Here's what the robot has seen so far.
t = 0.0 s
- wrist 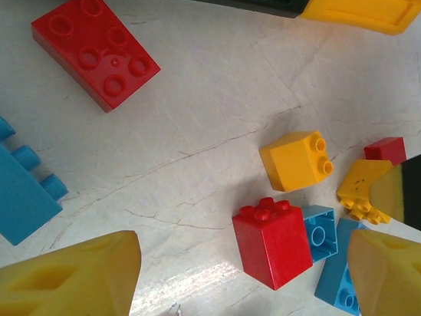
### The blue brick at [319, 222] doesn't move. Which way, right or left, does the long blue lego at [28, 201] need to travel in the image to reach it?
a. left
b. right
b

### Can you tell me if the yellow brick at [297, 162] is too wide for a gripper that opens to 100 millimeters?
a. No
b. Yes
a

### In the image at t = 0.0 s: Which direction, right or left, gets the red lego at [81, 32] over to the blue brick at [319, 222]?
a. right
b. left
a

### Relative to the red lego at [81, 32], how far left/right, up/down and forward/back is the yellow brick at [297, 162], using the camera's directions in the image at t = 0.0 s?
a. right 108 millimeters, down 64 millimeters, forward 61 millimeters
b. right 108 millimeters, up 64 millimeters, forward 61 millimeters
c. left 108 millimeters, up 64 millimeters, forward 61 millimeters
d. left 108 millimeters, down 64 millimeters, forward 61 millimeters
a

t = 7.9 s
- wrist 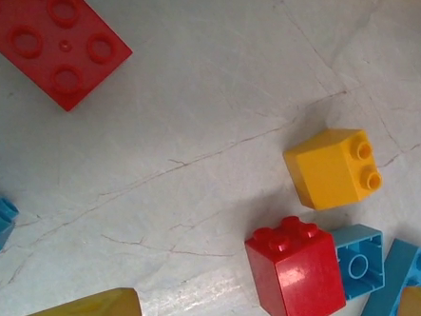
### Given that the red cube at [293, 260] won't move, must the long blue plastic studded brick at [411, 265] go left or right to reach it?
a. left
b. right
a

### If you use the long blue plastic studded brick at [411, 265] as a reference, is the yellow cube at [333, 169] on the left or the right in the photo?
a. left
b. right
a

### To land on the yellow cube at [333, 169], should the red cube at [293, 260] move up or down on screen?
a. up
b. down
a

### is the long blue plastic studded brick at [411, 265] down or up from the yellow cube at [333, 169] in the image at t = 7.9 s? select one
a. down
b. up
a

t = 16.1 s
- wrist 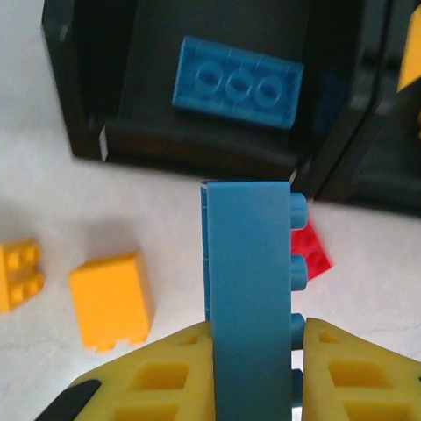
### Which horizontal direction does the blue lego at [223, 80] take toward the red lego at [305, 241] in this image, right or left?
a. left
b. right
b

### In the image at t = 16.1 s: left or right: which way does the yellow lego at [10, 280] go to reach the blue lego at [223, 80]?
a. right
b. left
a

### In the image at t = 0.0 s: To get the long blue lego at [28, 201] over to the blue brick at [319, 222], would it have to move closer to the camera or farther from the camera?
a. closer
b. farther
b

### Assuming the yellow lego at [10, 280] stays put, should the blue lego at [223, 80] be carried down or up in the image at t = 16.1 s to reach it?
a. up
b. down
b

